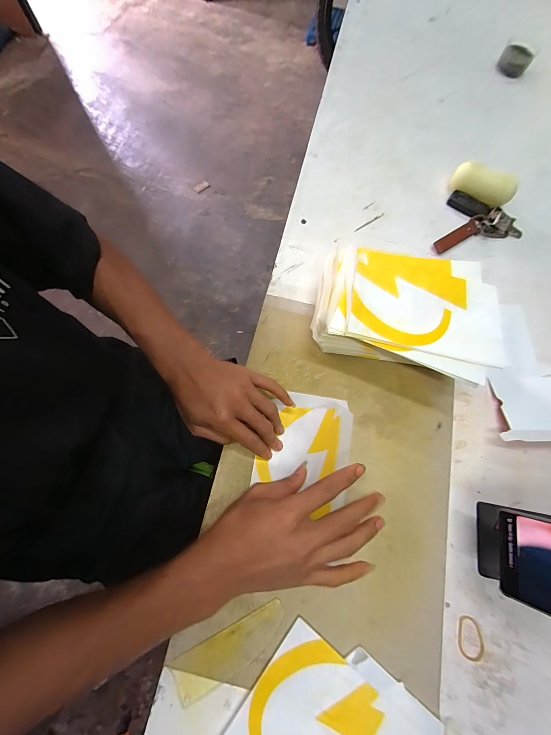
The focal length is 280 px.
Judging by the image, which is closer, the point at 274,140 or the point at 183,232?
the point at 183,232

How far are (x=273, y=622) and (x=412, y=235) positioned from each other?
55.3cm

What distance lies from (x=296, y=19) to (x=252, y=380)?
2408 millimetres

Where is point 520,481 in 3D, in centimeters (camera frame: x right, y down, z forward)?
(30.6, 14.2, 34.9)

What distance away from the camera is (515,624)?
0.307m

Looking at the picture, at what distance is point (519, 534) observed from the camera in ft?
0.872

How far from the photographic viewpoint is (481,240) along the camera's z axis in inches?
17.74

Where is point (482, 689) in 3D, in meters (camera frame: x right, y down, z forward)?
(0.216, 0.336, 0.292)

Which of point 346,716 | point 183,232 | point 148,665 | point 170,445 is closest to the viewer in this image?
point 346,716

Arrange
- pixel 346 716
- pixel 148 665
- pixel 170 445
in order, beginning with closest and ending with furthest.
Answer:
pixel 346 716, pixel 170 445, pixel 148 665

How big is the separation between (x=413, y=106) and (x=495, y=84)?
0.162m

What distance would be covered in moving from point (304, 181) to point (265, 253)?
2.578 ft

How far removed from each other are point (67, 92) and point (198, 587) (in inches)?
114.70

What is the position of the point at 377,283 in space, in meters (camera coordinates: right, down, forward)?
(0.122, -0.099, 0.333)

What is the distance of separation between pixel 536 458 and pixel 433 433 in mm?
136

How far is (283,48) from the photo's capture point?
64.77 inches

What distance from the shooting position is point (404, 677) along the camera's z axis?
0.288 metres

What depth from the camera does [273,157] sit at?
1.405 metres

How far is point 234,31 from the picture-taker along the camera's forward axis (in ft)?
6.137

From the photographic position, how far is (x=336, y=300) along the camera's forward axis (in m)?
0.325

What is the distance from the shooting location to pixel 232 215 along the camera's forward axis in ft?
4.399

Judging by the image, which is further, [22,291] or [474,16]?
[474,16]

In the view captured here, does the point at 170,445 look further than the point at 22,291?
Yes
